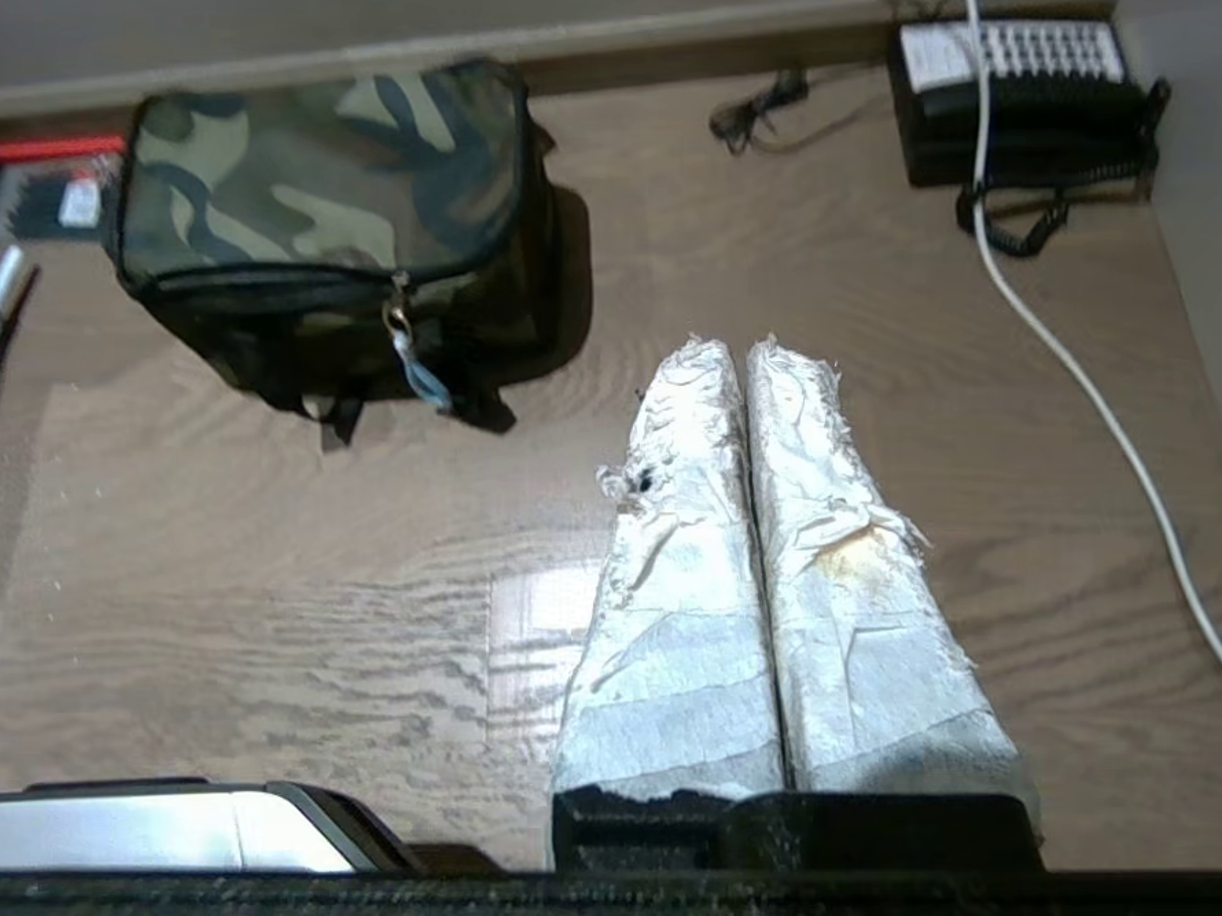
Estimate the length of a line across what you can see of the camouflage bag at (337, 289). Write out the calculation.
True span ~ 28.3 cm
Edges: (316, 84), (352, 424)
Span in pixels = sqrt((352 - 316)**2 + (424 - 84)**2) = 342 px
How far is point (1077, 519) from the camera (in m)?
0.693
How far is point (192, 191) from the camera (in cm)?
66.5
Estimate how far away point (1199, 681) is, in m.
0.641
